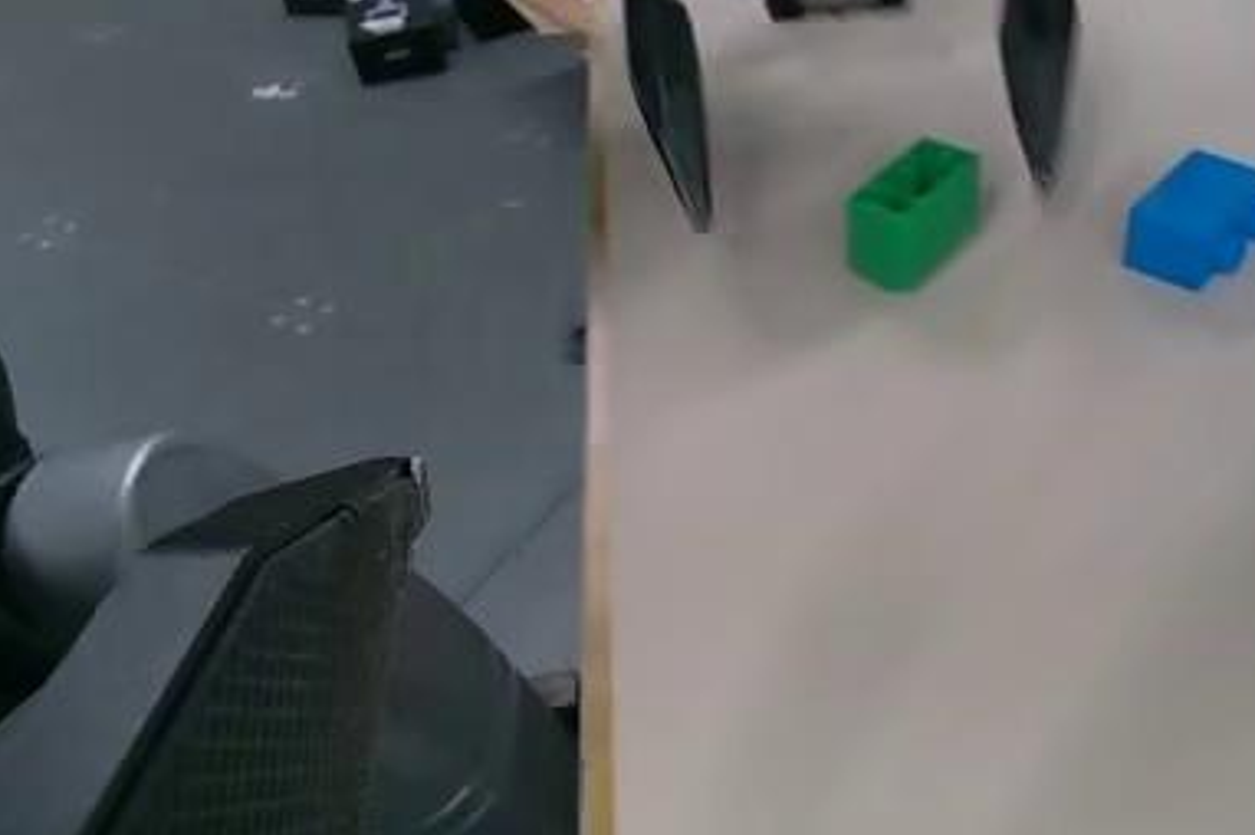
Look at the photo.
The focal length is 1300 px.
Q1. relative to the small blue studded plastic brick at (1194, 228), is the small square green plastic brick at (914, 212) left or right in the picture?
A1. left

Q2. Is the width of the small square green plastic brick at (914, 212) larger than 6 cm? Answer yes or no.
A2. no

